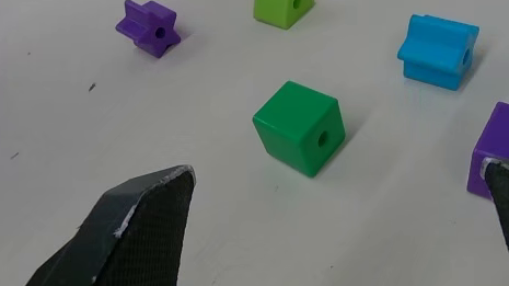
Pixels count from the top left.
Swiping on a touchscreen showing this image from the blue block at (436,49) straight over to the clamped purple block at (149,22), would the swipe go right or left?
Left.
A mislabeled point sits on the clamped purple block at (149,22) although it was supposed to mark the blue block at (436,49). Is the mistake an offset to the right or left?
Left.
